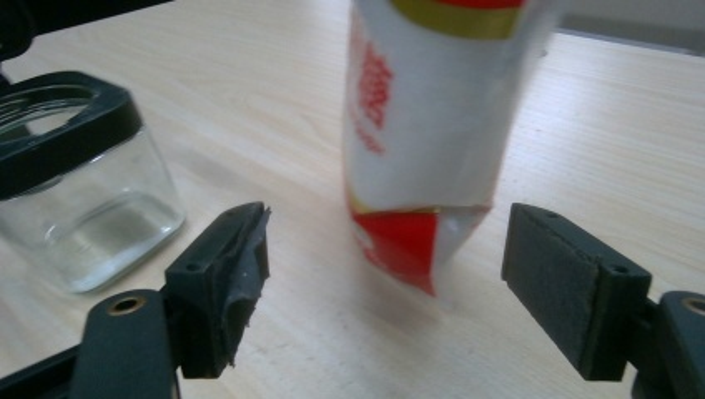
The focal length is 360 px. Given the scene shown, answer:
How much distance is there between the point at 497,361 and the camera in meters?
0.156

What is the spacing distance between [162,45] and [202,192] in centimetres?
31.0

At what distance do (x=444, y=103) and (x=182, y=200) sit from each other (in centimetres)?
19.9

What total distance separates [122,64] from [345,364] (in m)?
0.431

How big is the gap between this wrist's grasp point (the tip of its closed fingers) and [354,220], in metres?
0.047

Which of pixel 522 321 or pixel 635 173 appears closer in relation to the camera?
pixel 522 321

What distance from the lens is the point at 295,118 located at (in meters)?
0.308

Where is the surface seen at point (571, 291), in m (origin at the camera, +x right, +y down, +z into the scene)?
(0.045, 0.019, 0.074)

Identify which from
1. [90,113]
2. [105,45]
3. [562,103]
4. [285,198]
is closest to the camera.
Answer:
[90,113]

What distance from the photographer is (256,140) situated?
0.287m

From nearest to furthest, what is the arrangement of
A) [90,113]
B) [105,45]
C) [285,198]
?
[90,113], [285,198], [105,45]

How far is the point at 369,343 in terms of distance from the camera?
16.4 centimetres

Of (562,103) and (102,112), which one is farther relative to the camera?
(562,103)

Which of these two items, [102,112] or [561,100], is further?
[561,100]

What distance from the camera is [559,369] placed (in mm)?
152

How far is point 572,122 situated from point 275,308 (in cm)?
26.7

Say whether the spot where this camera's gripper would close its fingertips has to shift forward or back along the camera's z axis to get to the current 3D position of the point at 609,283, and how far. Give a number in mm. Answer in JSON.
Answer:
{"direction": "back", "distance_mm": 48}

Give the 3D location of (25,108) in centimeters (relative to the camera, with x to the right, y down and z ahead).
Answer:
(-15.8, -4.4, 17.3)

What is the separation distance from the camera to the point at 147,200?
186 mm

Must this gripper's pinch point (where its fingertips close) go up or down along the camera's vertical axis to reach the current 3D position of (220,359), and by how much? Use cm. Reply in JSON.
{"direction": "down", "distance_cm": 2.4}

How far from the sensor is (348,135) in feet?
0.461

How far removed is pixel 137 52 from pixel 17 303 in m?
0.354

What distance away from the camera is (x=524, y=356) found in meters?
0.157

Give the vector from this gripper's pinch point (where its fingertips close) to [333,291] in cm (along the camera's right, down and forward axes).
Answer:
(-1.8, 4.1, 7.2)

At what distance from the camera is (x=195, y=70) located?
1.283 feet

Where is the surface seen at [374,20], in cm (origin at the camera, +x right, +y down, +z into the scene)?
(0.6, -5.0, 10.1)

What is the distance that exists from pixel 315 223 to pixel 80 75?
14.3 centimetres
